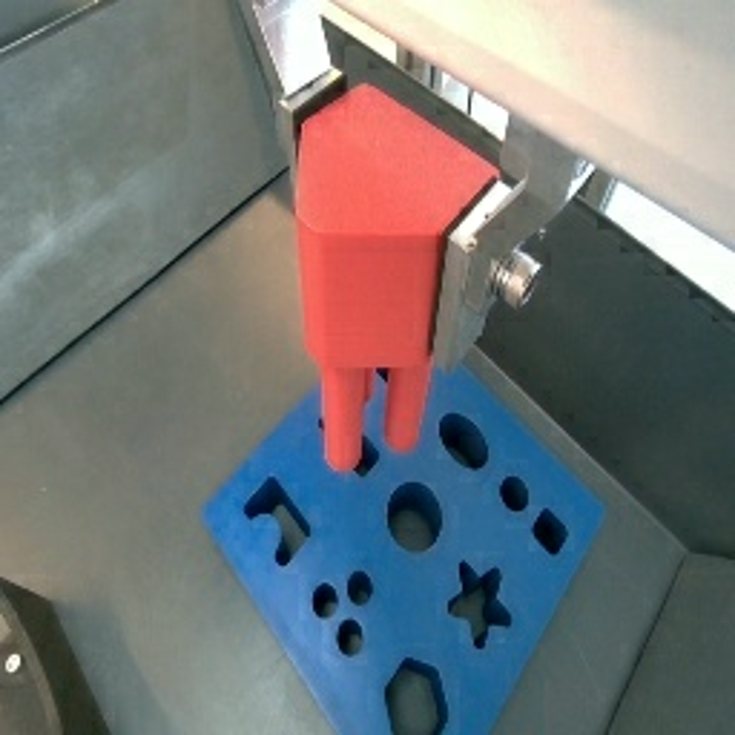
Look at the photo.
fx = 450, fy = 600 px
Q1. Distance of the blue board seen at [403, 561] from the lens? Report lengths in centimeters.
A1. About 33.6 centimeters.

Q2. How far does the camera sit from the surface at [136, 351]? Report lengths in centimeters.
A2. I'd say 47.2 centimeters.

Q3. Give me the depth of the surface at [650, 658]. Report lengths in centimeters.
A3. That's 34.2 centimeters.

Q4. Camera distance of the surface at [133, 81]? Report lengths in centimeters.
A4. I'd say 49.0 centimeters.

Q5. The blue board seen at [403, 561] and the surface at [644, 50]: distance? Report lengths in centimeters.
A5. Around 31.1 centimeters.

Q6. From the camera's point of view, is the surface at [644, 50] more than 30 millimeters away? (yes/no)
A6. Yes

